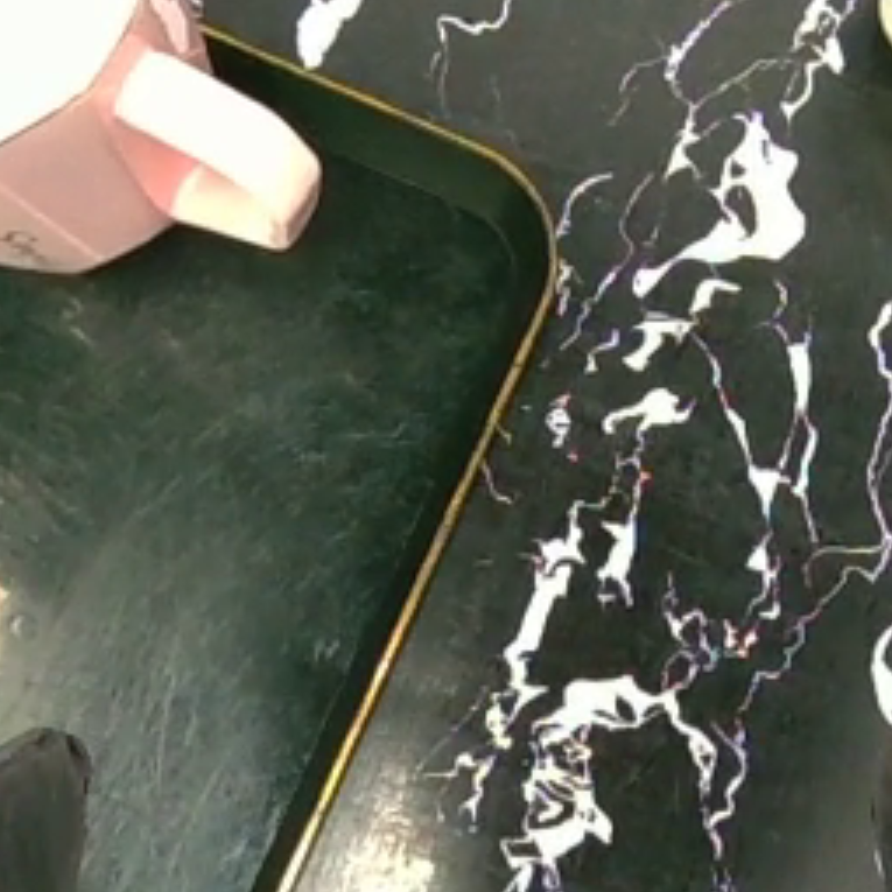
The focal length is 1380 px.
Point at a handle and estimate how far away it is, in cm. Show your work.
Pixel: (232, 173)
Endpoints: (115, 99), (305, 216)
Apparent size = sqrt((305 - 115)**2 + (216 - 99)**2) = 223 px
Physical size ~ 4.2 cm
Depth = focal length * physical size / apparent size = 1380 * 4.2 / 223 = 26.0 cm
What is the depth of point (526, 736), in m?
0.358
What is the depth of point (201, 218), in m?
0.319
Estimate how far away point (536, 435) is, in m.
0.362
